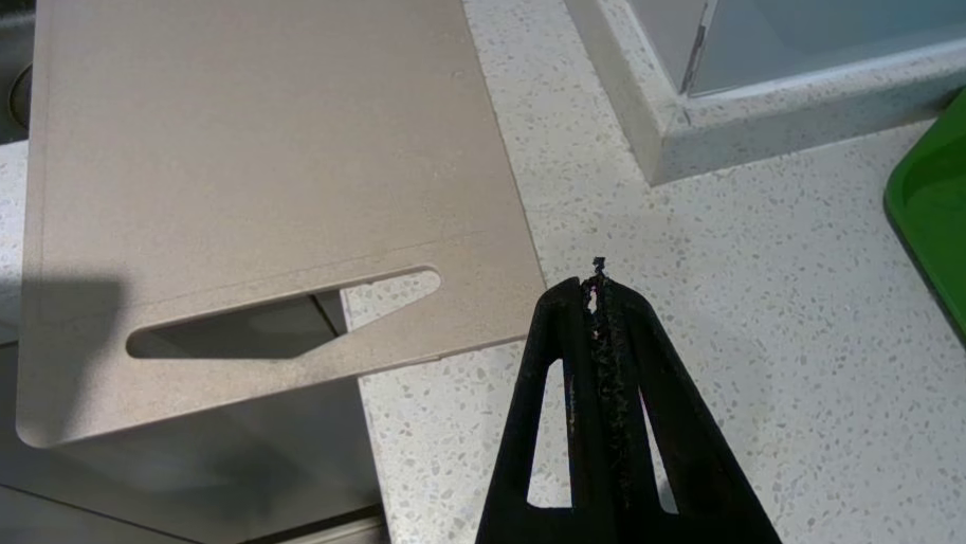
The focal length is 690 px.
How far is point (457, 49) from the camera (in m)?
0.36
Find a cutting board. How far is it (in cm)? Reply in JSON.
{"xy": [272, 166], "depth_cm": 33.7}
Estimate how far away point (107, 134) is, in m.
0.34
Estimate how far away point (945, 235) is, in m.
0.34
